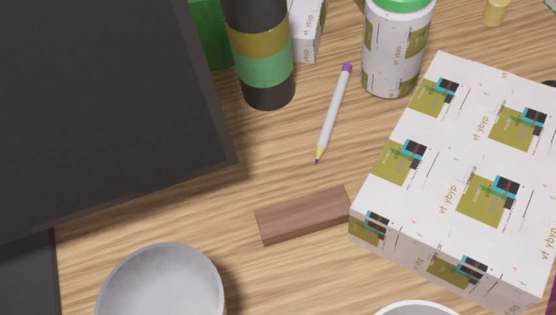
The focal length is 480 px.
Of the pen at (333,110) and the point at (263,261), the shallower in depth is the point at (263,261).
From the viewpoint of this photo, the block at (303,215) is 434 millimeters away.
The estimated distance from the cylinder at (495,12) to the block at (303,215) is 327 millimeters.
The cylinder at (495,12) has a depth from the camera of 538 millimeters.
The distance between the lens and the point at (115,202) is 387 millimeters.
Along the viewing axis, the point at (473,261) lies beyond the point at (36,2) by 120 millimeters.
